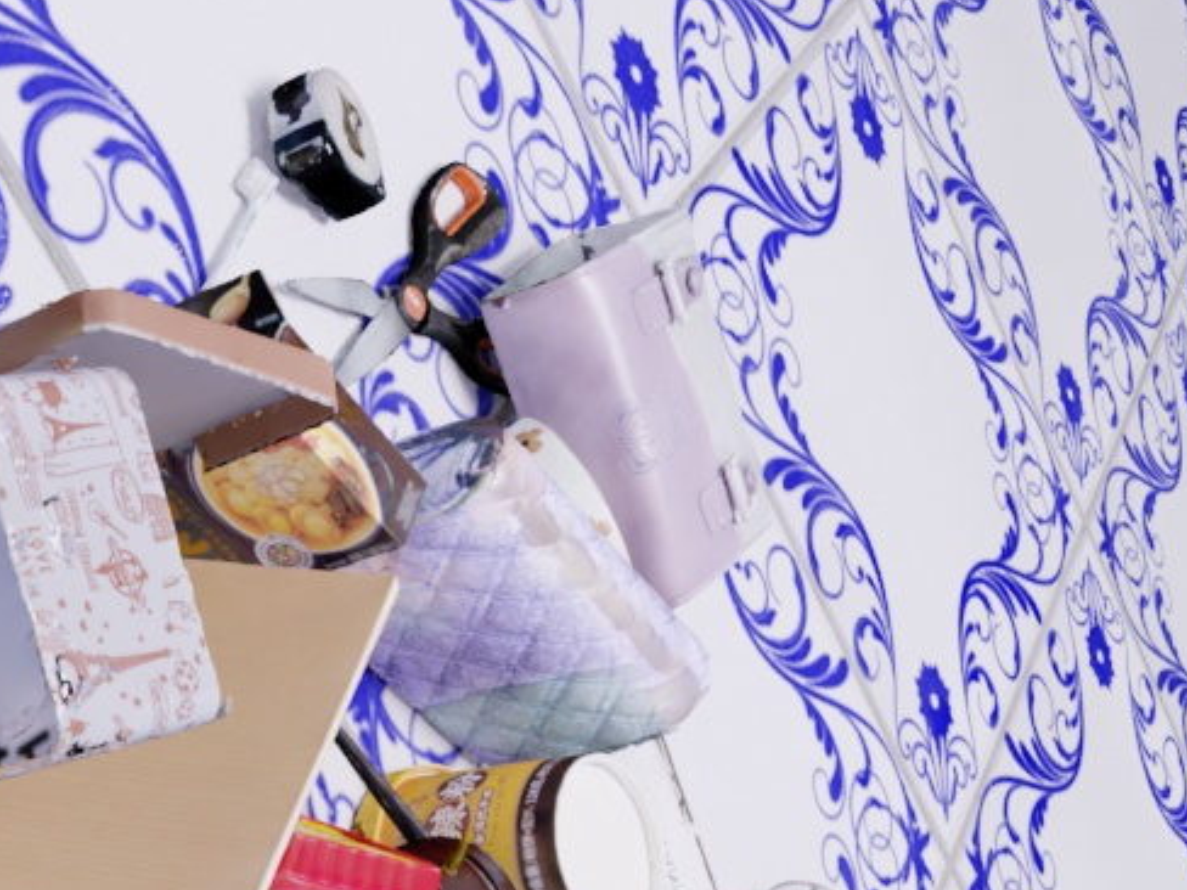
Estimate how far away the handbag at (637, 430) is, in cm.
124.1
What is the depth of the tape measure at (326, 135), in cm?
112.1
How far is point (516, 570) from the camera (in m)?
1.043
